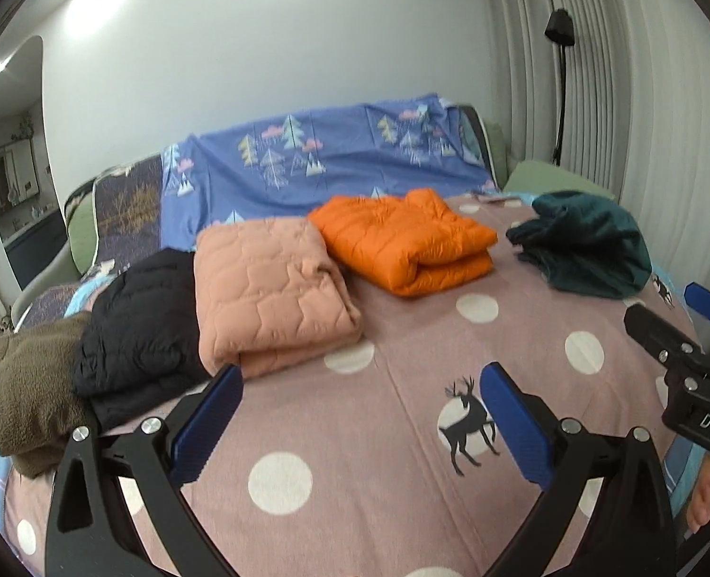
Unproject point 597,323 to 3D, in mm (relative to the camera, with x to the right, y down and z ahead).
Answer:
(314, 47, 282)

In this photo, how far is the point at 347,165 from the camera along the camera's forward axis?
3.602 ft

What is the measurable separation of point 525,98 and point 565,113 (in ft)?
1.023

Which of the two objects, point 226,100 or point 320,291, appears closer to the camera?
point 320,291

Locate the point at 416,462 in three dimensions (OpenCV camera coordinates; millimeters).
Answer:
(50, 143, 207)

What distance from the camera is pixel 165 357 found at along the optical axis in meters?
0.269

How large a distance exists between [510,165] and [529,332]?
125.1 cm

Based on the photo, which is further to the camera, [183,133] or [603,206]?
[183,133]

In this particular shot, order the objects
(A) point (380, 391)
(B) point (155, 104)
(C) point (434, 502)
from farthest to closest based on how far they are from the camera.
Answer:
(B) point (155, 104)
(A) point (380, 391)
(C) point (434, 502)

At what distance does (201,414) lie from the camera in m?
0.076

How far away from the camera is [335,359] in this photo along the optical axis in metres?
0.319

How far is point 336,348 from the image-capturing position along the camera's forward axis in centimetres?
32.4

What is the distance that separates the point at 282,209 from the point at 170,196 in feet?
1.696

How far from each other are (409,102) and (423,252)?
105.2 centimetres

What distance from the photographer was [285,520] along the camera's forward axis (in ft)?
0.564

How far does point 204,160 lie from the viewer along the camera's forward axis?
3.422 feet

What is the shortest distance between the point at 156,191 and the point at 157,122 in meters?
0.381

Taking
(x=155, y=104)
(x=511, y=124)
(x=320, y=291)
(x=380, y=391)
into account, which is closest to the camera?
(x=380, y=391)

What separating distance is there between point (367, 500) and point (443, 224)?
1.224 feet

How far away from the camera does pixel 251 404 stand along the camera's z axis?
271 millimetres

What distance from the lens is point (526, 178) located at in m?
1.036

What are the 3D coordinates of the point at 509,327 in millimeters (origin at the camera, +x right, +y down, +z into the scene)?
(187, 48, 318)

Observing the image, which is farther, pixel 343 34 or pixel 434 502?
pixel 343 34
